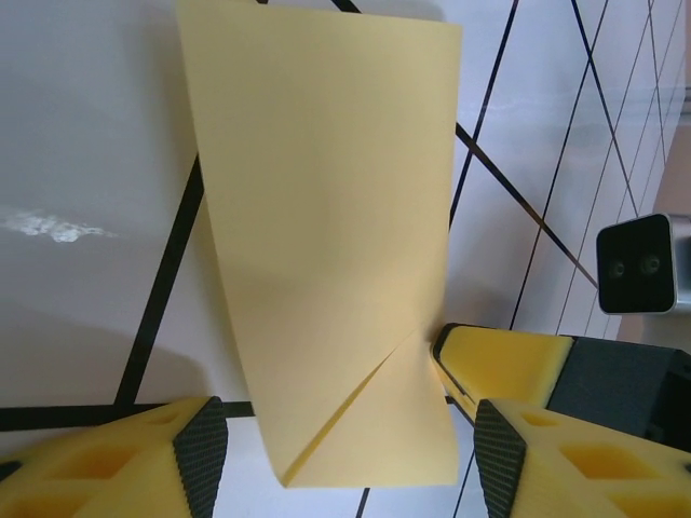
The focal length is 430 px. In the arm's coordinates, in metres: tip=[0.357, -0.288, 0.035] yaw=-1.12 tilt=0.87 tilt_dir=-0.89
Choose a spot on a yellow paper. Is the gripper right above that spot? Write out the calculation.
Yellow paper: at (325, 110)
Spot straight below the gripper: (277, 377)
Error right in the image: about 0.018 m
Error up in the image: about 0.066 m
Image right, in the arm's axes = (cos(yaw), sin(yaw)) = (cos(-1.12), sin(-1.12)) = (0.436, -0.900)
Image up, in the arm's axes = (-sin(yaw), cos(yaw)) = (0.900, 0.436)
Move = error right * image right + error up * image up = 0.018 * (0.436, -0.900) + 0.066 * (0.900, 0.436) = (0.067, 0.013) m
Goal = tip + move = (0.357, -0.288) + (0.067, 0.013) = (0.424, -0.275) m
Distance to move = sqrt(0.067^2 + 0.013^2) = 0.068 m
Lined up (within 0.02 m)? 0.068 >= 0.02, so no
